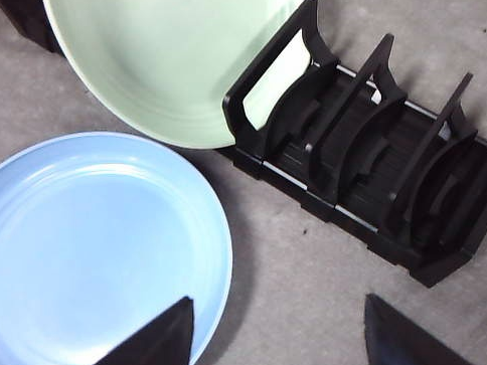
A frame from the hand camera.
<question>How far does the arm still need to advance before the fingertips are even with the blue plate at (78, 263)? Answer in millimeters. Just the number.</question>
<answer>176</answer>
<question>I'm aiming for the blue plate at (78, 263): left or right from here?</question>
<answer>left</answer>
<question>How far is the rack at (389, 172) displaced sideways from the gripper fingers? Answer in millimeters. Just the number. Use signs: + is right.</question>
<answer>+84</answer>
<question>gripper pushed 90 millimeters where it points... still short of the rack at (389, 172)? Yes or no?</question>
<answer>yes</answer>
